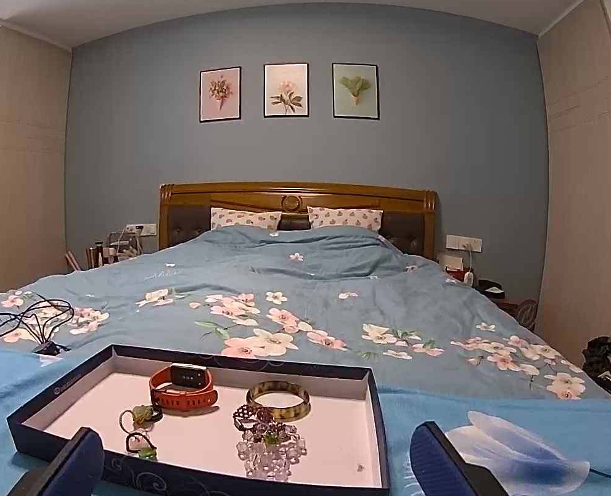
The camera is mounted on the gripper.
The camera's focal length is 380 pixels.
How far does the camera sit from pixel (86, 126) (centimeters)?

255.6 centimeters

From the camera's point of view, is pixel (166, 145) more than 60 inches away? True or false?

true

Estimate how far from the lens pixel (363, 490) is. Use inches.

7.5 inches

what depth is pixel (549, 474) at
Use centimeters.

22.8 centimeters

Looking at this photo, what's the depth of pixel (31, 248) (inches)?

89.0 inches

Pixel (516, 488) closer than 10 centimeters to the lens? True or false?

false

